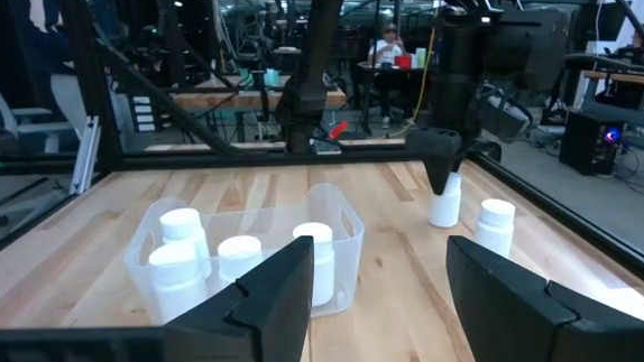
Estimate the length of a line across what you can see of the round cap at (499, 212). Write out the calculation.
True size ≈ 3.4 cm
Edge pixels: (481, 210), (513, 215)
Size in the image = sqrt((513 - 481)^2 + (215 - 210)^2) = 32 px
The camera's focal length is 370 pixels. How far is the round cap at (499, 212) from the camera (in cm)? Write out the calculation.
Distance = focal length * true size / size in the image = 370 * 3.4 / 32 = 39.3 cm
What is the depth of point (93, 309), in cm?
34.3
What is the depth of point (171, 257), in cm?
28.7
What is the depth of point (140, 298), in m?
0.359
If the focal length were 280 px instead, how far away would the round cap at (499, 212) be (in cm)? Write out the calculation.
Distance = focal length * true size / size in the image = 280 * 3.4 / 32 = 29.8 cm
